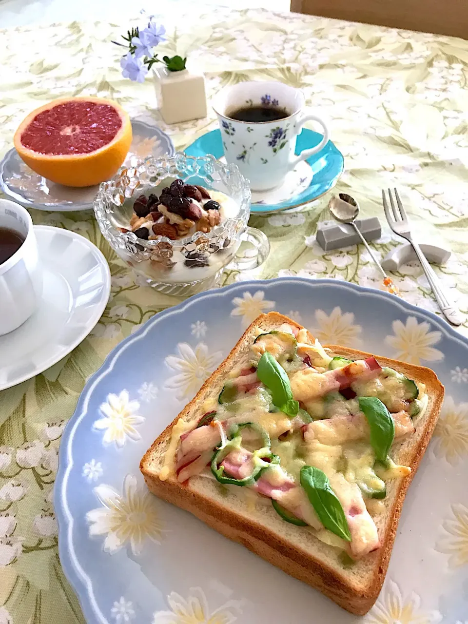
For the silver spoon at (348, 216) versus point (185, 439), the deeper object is the silver spoon at (348, 216).
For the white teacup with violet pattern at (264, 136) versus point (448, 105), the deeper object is point (448, 105).
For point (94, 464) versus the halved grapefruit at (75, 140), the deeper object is the halved grapefruit at (75, 140).
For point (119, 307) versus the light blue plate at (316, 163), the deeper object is the light blue plate at (316, 163).
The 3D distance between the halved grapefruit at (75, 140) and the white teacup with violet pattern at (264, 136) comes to 14.7 centimeters.
